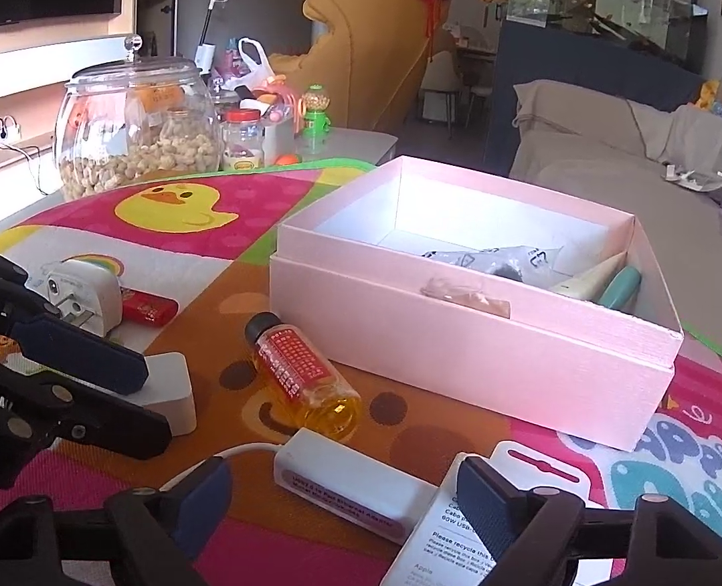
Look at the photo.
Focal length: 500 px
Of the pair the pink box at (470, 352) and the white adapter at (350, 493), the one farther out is the pink box.
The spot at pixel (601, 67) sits 185.7 centimeters from the camera.
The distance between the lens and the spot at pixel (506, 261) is 31.4 centimeters.
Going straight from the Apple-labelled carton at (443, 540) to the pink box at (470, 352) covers 10.0 centimeters.
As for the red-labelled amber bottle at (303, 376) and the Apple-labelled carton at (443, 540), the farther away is the red-labelled amber bottle.
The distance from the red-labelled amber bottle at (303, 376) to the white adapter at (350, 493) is 5.7 centimeters.
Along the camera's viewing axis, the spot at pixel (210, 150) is 72.7 centimeters out.
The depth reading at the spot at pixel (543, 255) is 30.5 centimeters.
